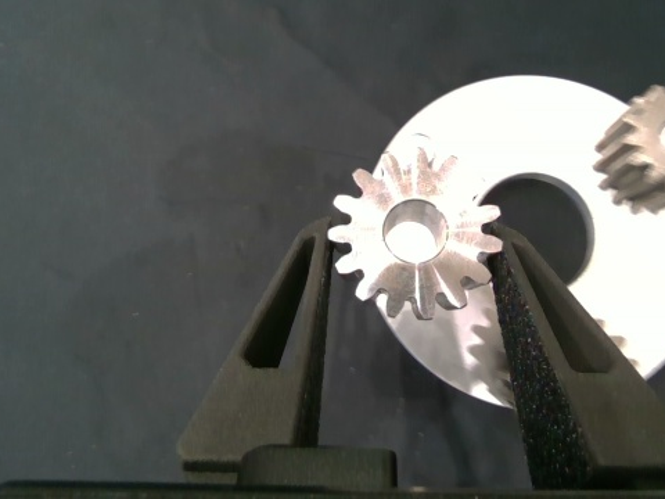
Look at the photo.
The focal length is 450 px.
The distance between the lens and the silvery planetary gear at (413, 237) is 0.113 m.
Between the point at (269, 329) and the point at (308, 175), the one lying at greater depth is the point at (308, 175).
The point at (468, 147) has a depth from the camera of 0.184 m.
Ranking the point at (640, 239) and the point at (158, 65) by depth, the farther comes out as the point at (158, 65).
The camera is separated from the point at (40, 319) by 0.203 m.
